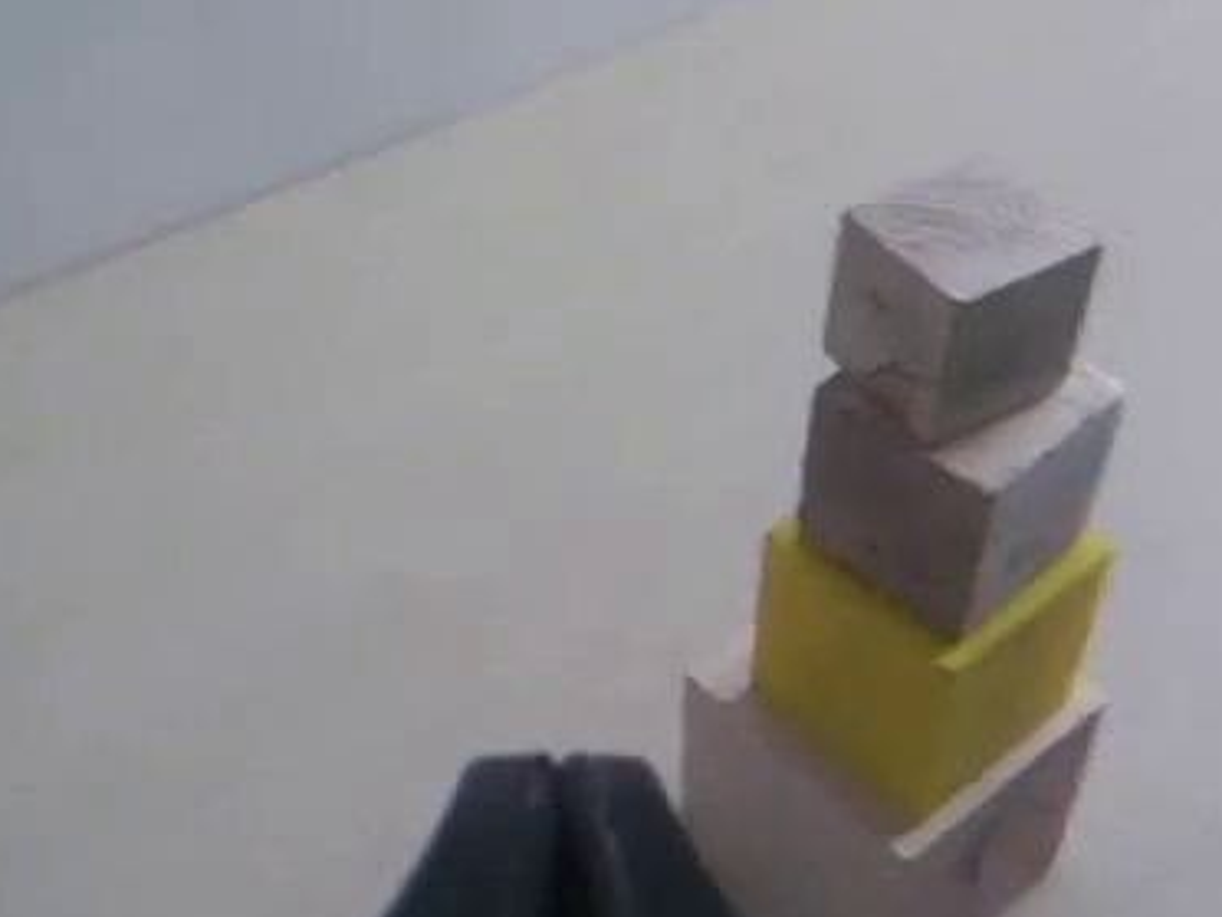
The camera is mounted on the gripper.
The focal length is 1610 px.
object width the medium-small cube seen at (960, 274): 6.0 centimeters
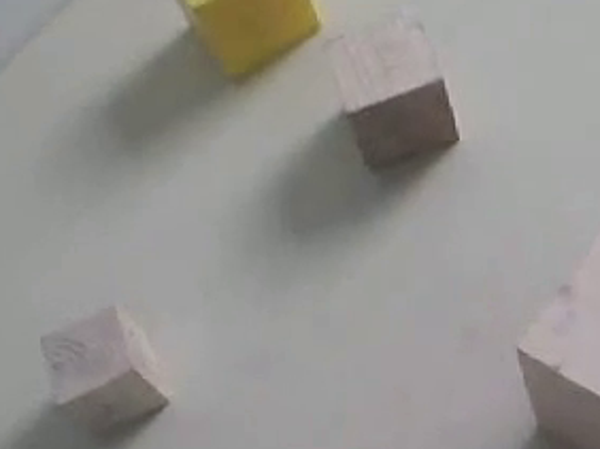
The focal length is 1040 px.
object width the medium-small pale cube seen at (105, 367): 4.7 centimeters
